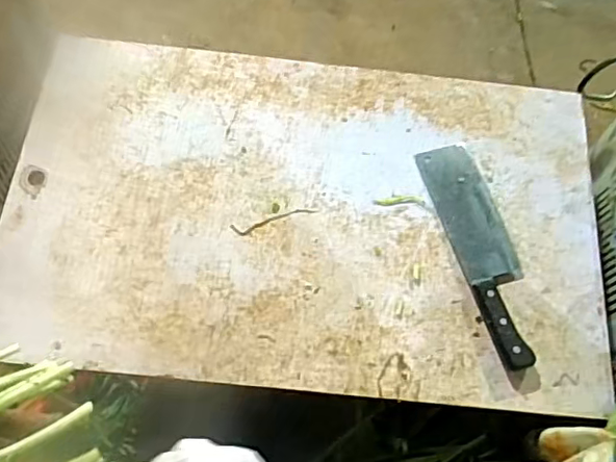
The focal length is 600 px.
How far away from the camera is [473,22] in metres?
1.188

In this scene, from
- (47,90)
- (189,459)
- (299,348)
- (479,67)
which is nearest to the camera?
(189,459)

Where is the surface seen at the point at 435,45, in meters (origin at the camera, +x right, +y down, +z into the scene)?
(0.249, -0.363, 1.173)

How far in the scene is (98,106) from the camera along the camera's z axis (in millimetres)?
722

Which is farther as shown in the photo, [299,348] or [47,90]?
[47,90]

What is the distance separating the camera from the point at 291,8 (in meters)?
1.211

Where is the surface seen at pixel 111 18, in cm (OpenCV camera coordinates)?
(-38.4, -41.6, 117.8)

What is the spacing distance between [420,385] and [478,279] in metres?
0.131

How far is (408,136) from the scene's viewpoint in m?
0.725

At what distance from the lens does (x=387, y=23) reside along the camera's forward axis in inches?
46.99

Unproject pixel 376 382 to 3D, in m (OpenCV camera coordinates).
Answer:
(0.070, 0.156, 0.617)

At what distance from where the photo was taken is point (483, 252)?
667 mm

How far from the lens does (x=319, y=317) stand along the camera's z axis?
0.639 meters

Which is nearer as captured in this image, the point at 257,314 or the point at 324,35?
the point at 257,314

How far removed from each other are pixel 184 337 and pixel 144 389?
12.48 inches

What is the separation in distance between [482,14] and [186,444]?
1066 millimetres

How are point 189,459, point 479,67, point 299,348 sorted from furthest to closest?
point 479,67 → point 299,348 → point 189,459

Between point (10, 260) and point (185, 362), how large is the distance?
8.84 inches

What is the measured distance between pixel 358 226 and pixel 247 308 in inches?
6.10

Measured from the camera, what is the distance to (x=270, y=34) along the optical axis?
1.186 m

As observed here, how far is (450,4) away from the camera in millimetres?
1204

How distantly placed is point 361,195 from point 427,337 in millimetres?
177
